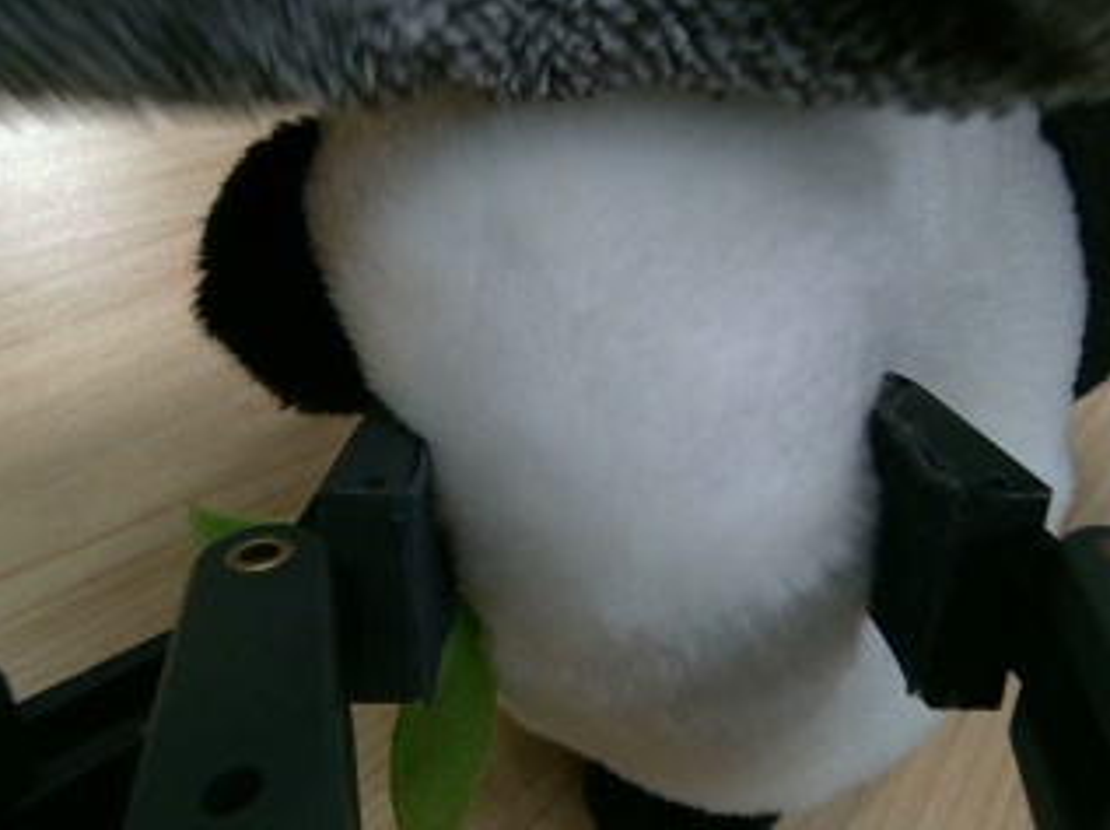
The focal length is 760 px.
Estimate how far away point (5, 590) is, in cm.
12.5
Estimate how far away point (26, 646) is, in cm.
12.1
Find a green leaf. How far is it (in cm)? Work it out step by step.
Pixel: (446, 733)
Edges: (402, 711), (491, 729)
Size in the image = sqrt((491 - 402)^2 + (729 - 711)^2) = 91 px
Physical size: about 1.1 cm
Depth = focal length * physical size / size in the image = 760 * 1.1 / 91 = 9.2 cm
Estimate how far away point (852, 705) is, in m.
0.11
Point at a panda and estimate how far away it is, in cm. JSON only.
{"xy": [625, 278], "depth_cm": 8.4}
